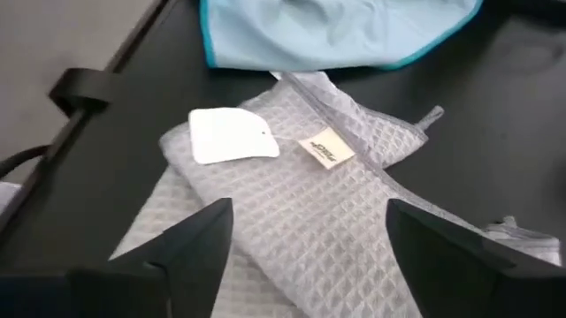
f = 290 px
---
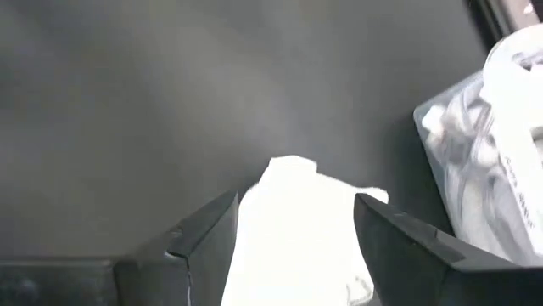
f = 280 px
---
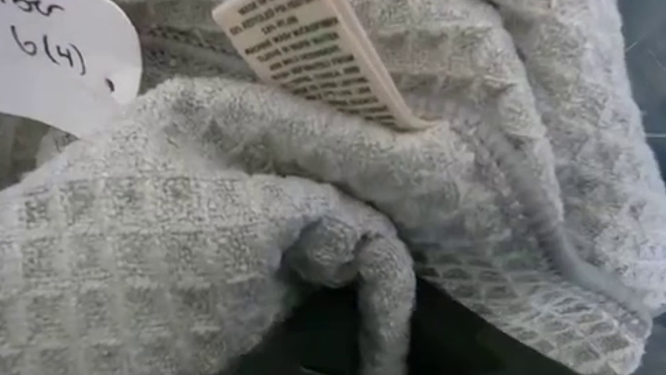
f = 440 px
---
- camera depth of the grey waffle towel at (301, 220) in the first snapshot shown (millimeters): 150
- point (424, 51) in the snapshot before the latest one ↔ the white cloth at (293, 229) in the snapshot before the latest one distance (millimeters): 286
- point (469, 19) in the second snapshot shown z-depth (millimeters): 364
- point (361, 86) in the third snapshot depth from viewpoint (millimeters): 76
